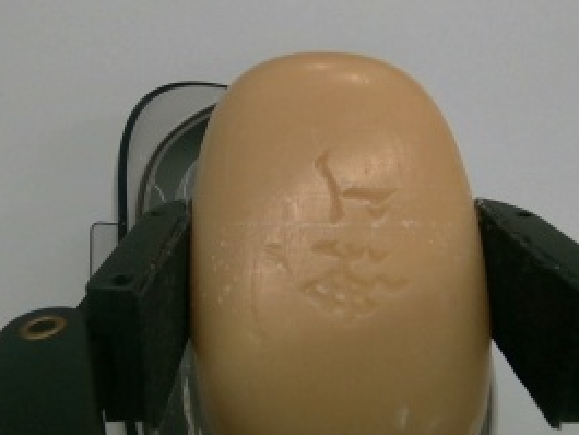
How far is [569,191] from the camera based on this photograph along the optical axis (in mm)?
200

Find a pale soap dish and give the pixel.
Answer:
(154,145)

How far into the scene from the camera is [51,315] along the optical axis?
6.9cm

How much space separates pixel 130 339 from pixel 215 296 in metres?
0.018

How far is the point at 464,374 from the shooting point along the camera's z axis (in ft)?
0.269

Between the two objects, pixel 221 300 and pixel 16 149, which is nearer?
pixel 221 300

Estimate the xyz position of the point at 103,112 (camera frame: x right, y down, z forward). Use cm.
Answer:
(-7.9, -4.5, 19.9)

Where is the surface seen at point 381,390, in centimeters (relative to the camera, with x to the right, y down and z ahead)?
(1.5, 2.8, 7.7)

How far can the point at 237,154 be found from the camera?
0.091m

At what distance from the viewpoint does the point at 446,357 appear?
8.1 centimetres

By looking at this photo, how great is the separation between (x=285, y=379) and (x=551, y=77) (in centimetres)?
22.0

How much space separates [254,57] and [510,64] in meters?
0.125

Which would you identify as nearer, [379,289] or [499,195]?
[379,289]

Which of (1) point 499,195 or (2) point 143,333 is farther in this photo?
(1) point 499,195

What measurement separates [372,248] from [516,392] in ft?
0.373

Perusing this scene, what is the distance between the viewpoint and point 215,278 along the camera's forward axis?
0.084 meters

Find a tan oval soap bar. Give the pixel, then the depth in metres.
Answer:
(341, 261), 0.082 metres

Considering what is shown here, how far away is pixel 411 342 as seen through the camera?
8.0 cm

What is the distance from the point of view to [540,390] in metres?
0.078
